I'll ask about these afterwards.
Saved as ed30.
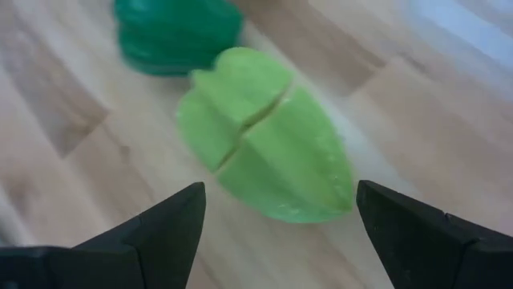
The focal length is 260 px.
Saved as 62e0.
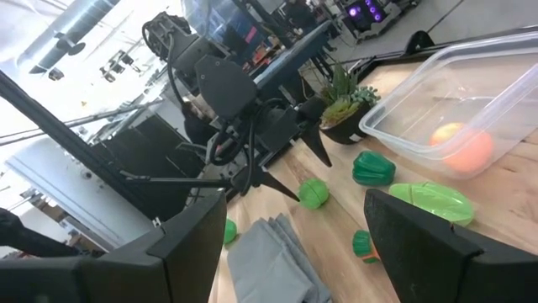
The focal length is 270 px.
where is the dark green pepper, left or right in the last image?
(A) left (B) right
(B) right
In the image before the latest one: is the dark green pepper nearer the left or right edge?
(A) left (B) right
(A) left
